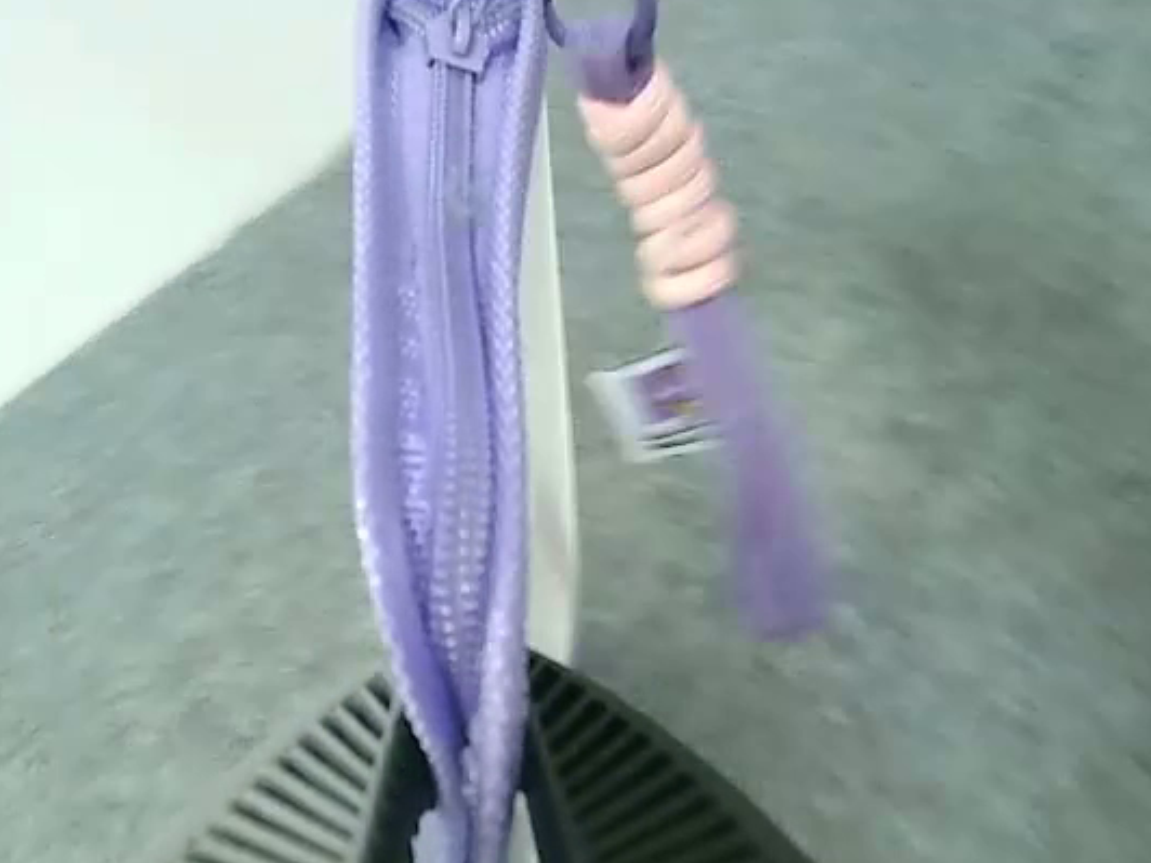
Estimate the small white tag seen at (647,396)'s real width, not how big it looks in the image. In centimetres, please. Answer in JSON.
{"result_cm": 3.4}
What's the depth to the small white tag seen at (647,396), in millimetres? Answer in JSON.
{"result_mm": 379}
